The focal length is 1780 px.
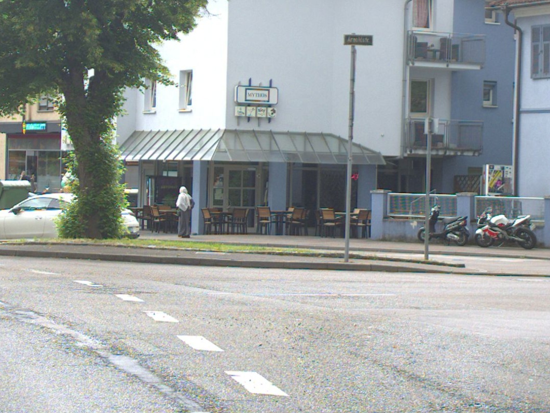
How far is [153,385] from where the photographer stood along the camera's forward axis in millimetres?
12730

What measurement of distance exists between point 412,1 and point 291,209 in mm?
7911

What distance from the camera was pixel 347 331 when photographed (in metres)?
18.2

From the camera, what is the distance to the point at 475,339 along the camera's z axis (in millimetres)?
17812

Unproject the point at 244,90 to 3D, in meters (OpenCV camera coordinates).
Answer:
(-0.99, -3.65, 56.48)

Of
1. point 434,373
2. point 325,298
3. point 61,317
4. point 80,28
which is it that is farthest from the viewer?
point 80,28

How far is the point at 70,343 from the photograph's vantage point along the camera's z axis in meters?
15.8

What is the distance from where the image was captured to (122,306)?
808 inches

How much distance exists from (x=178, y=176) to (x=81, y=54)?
24970 mm

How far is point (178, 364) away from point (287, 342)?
2680mm

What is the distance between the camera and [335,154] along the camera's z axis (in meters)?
60.2

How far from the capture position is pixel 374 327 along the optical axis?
18.9 m

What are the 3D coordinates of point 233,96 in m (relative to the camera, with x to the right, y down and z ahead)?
(-1.31, -3.50, 56.89)

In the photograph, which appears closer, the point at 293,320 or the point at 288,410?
the point at 288,410

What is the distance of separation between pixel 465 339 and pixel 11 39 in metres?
21.1

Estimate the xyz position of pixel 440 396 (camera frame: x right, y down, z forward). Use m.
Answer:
(1.20, 1.36, 12.92)

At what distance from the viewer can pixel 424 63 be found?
58527mm

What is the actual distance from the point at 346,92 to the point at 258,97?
11.1 feet

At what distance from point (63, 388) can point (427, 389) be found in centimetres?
275

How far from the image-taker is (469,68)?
194 ft

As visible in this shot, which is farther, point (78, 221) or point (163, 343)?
point (78, 221)

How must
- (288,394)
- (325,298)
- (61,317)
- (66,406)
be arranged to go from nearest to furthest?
(66,406) < (288,394) < (61,317) < (325,298)

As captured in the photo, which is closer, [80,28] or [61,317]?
[61,317]
